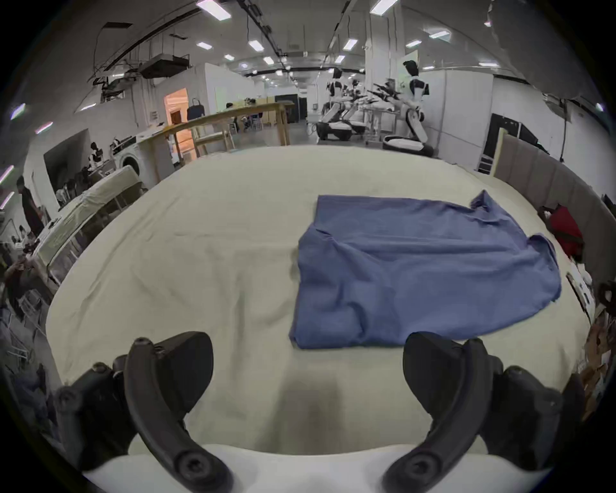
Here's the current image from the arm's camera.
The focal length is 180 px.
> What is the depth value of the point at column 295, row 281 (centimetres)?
Depth: 21.4 cm.
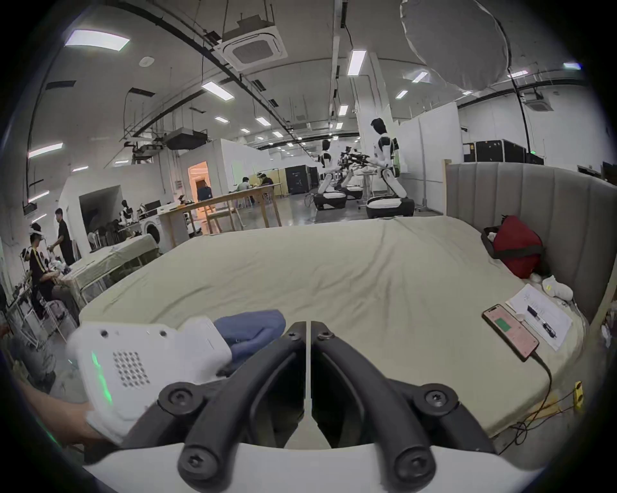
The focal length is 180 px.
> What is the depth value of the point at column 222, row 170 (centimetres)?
Depth: 622.9 cm.
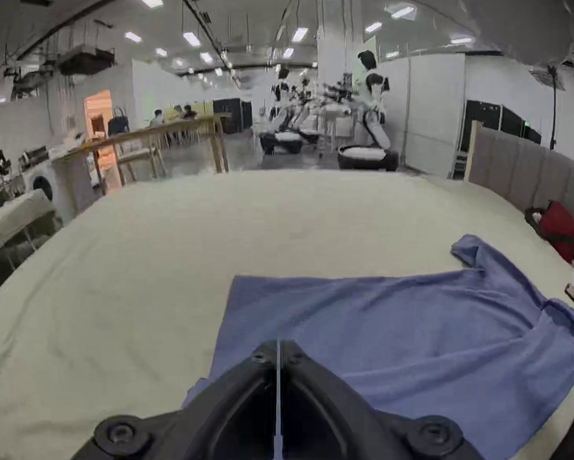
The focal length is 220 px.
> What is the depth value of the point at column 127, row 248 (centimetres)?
Depth: 42.8 cm.
